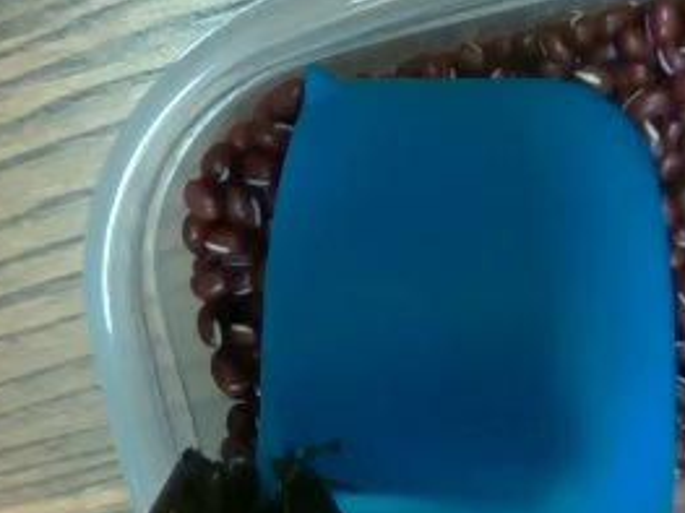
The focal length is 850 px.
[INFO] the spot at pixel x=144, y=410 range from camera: 19.6 centimeters
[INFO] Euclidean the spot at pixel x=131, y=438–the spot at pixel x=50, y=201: 5.9 centimeters
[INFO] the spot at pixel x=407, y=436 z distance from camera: 11.0 centimeters
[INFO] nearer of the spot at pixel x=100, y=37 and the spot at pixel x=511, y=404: The spot at pixel x=511, y=404
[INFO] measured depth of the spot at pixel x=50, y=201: 18.5 centimeters
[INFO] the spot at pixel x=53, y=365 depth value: 19.4 centimeters
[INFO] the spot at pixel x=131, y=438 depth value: 19.8 centimeters
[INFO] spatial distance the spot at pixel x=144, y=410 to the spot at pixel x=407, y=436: 10.3 centimeters
